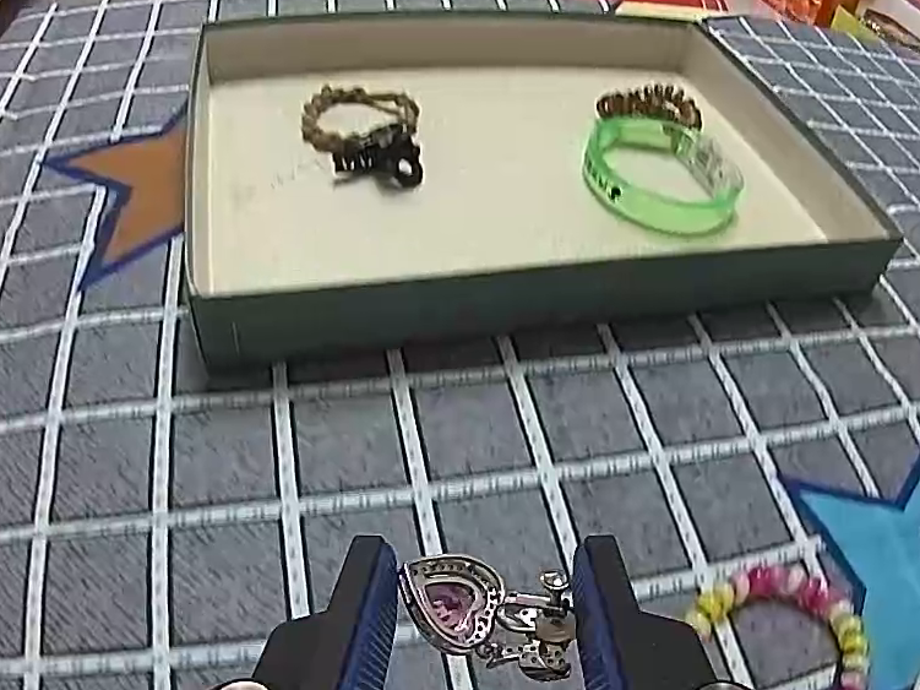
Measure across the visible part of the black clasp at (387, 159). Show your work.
Actual size ≈ 3.6 cm
Endpoints: (337, 172), (419, 152)
Size in the image = sqrt((419 - 337)^2 + (172 - 152)^2) = 84 px
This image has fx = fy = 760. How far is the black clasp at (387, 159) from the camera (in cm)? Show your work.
Depth = focal length * actual size / size in the image = 760 * 3.6 / 84 = 32.6 cm
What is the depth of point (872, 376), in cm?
28.3
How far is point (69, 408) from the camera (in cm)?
22.4
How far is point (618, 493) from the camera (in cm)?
23.2
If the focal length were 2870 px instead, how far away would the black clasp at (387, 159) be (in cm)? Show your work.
Depth = focal length * actual size / size in the image = 2870 * 3.6 / 84 = 123.0 cm
